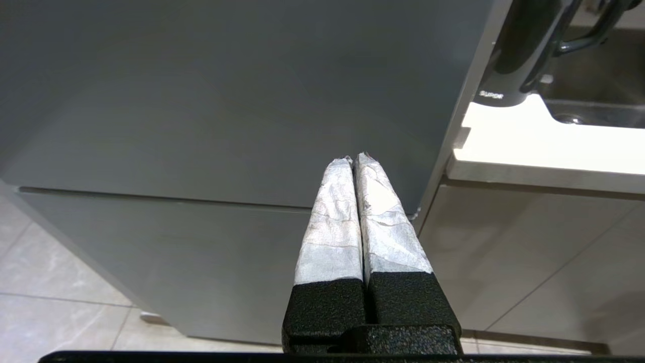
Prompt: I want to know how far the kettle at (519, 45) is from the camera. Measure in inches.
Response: 18

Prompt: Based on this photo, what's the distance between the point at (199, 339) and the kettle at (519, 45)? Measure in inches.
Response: 46

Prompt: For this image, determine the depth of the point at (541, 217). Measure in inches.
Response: 22

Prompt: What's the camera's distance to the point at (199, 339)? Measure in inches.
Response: 43

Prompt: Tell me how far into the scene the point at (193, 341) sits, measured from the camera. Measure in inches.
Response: 43

